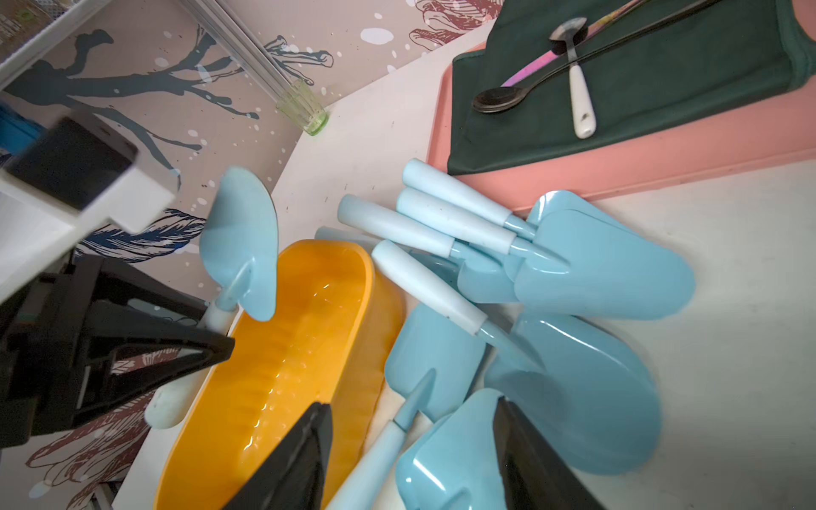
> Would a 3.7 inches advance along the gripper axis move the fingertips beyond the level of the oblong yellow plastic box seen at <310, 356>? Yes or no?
No.
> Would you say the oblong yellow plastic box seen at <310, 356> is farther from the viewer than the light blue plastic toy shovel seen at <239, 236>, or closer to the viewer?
Farther.
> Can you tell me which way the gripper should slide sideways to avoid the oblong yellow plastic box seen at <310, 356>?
Right.
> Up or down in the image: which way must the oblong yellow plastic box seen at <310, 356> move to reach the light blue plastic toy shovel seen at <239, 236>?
Up.
